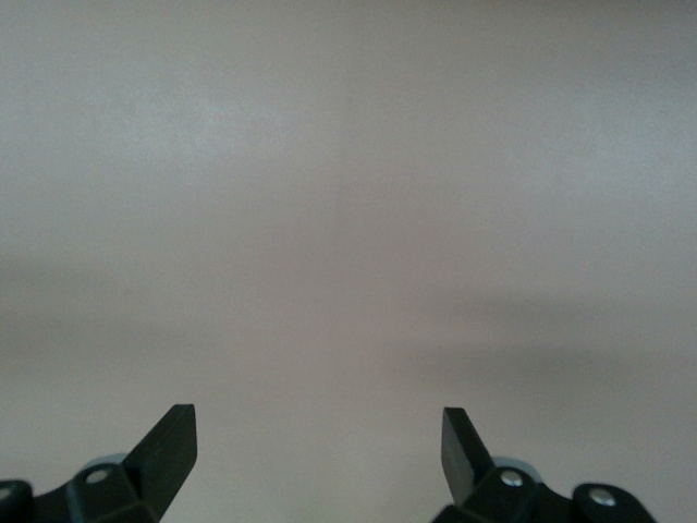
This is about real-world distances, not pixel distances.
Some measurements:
Work out how far the spot at pixel <190, 179> is from the spot at pixel <437, 124>.
31.7 cm.
Work out how far the spot at pixel <547, 460> is from the spot at pixel <300, 266>.
44.1 cm.
Work out how far the spot at pixel <295, 116> is from the spot at pixel <87, 495>.
48.1 cm.
Check whether the spot at pixel <295, 116> lies at a greater depth than the spot at pixel <87, 495>.
Yes.
Depth reading at the spot at pixel <437, 124>?
51.6 cm.
I want to know how far the spot at pixel <547, 460> is from the camera.
59.0 cm.
the depth at the spot at pixel <190, 179>?
53.4 cm.
Report the depth value at the spot at pixel <200, 313>.
56.4 cm.
